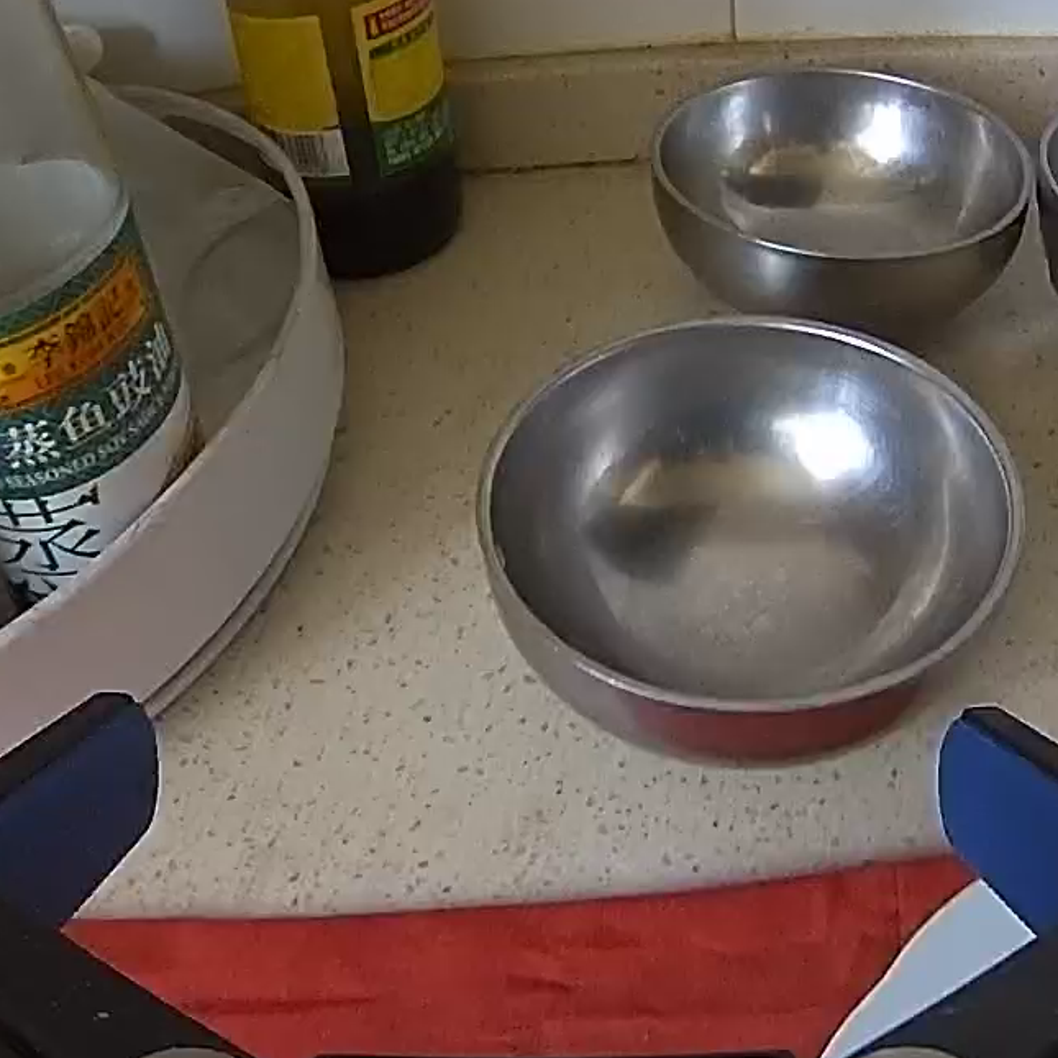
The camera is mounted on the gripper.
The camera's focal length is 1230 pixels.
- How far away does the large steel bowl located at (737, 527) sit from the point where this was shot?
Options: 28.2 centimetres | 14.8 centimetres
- 28.2 centimetres
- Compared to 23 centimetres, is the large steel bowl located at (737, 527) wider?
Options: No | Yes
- No
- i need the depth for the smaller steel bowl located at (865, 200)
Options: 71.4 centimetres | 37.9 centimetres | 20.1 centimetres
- 37.9 centimetres
